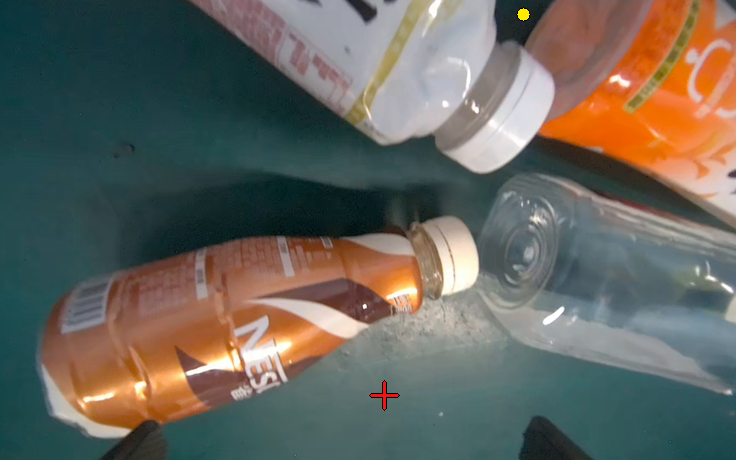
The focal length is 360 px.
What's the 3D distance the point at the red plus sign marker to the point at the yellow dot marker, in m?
0.190 m

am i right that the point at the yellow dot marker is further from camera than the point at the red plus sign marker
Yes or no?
no

